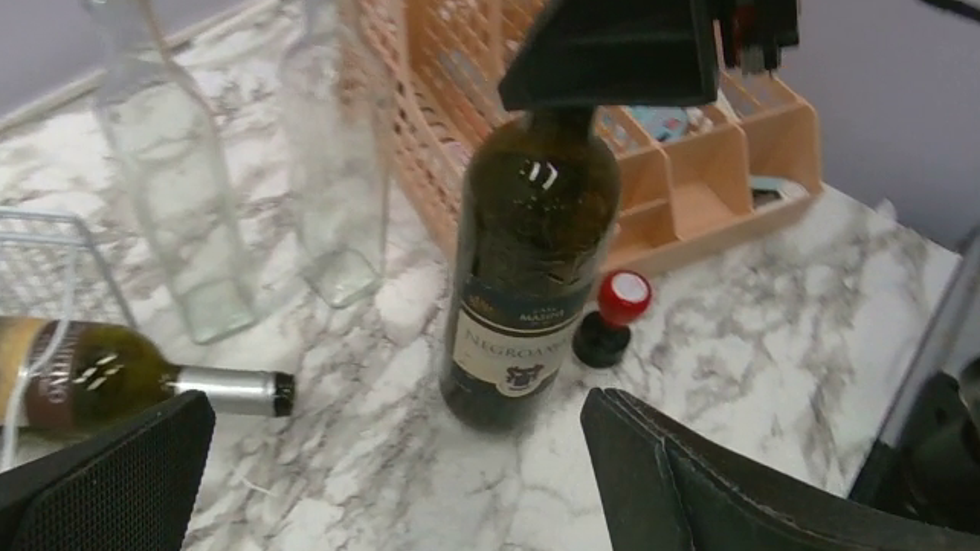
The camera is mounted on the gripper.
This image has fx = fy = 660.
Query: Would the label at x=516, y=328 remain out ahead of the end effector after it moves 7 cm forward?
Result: Yes
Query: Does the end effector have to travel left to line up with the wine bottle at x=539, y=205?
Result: No
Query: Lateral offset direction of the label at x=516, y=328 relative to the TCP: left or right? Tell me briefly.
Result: Right for the label at x=516, y=328.
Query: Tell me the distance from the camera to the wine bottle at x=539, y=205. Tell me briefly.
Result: About 28.0 cm from the camera.
